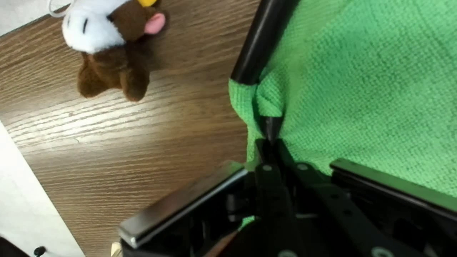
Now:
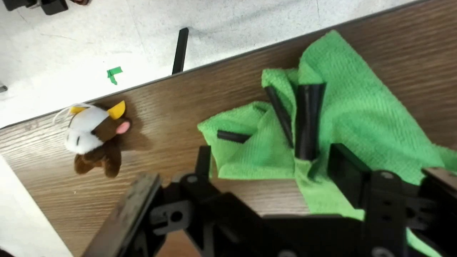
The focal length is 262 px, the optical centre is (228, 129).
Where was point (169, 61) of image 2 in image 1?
hidden
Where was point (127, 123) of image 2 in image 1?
[162, 17]
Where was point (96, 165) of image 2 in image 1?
[113, 82]
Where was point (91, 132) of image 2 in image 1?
[107, 17]
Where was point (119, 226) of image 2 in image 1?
on the gripper
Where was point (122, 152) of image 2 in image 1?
[150, 71]
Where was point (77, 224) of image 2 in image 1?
[79, 189]
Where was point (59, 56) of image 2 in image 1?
hidden
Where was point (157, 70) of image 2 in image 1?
hidden
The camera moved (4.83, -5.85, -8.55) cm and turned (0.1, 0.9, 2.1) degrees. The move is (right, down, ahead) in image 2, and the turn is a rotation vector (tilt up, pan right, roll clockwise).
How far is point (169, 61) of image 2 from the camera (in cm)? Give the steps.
In image 1: hidden, so can't triangulate
Estimated depth ≈ 93.6 cm
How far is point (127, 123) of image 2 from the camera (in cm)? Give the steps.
In image 1: (162, 17)
Lens distortion: small
With the camera's turn undone = (162, 17) rotated by (-0.1, -0.9, -2.1) degrees = (154, 20)
Shift in y = 20 - 123 = -103 px
Pixels from centre = 20 - 129 = -109 px
Depth = (focal length · move down - pixels from centre · move ahead) / shift = (262 · (-5.85) - (-109) · (-8.55)) / (-103) = (-1532.7 - 931.95) / (-103) = -2464.65 / (-103) = 23.9 cm
